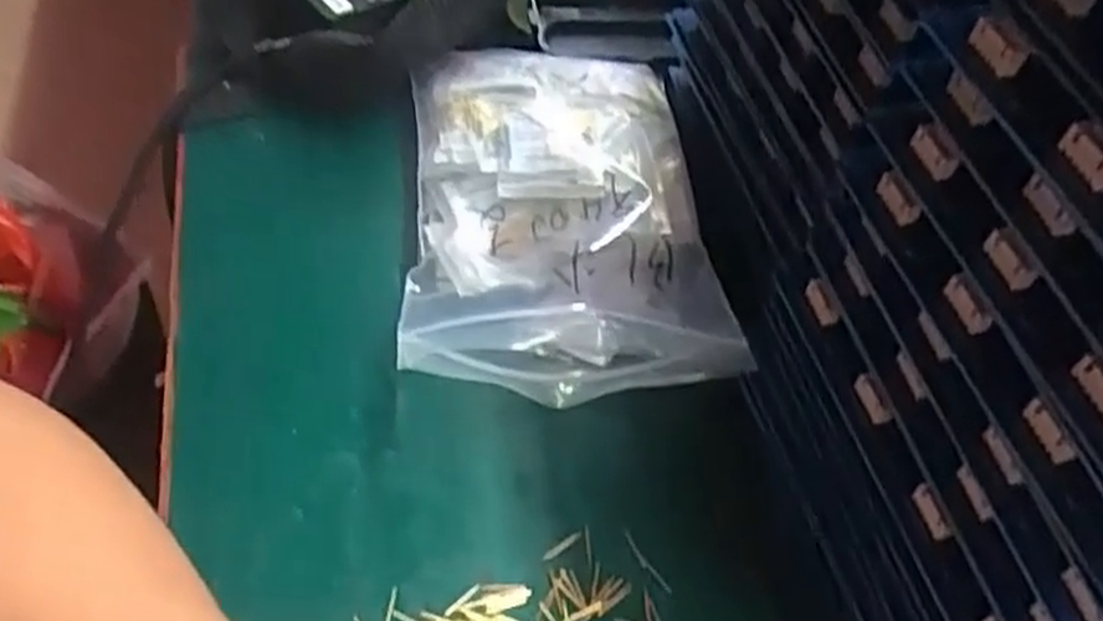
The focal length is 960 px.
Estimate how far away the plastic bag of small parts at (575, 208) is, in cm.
44.2
